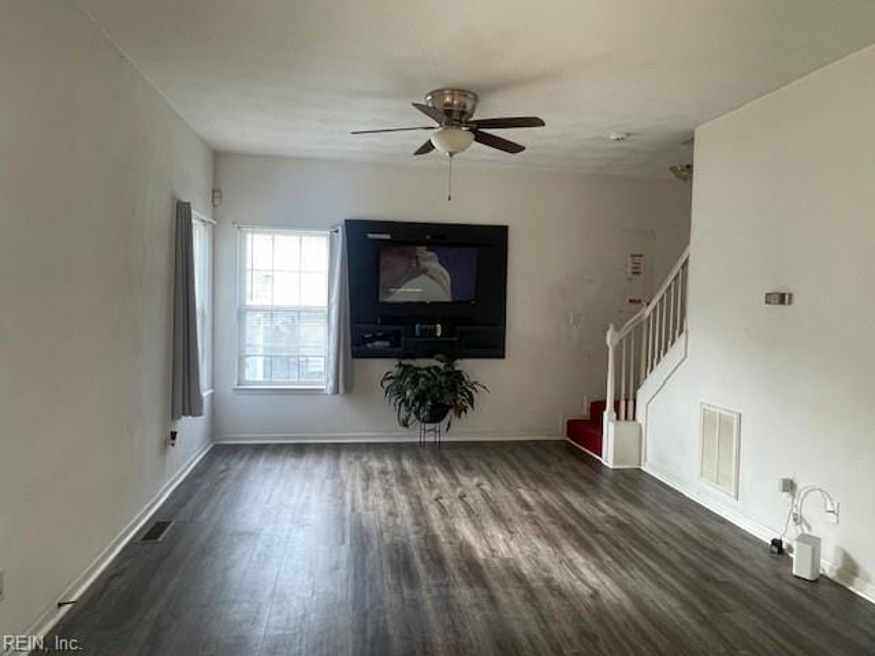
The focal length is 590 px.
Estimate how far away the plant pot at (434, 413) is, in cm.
560.2
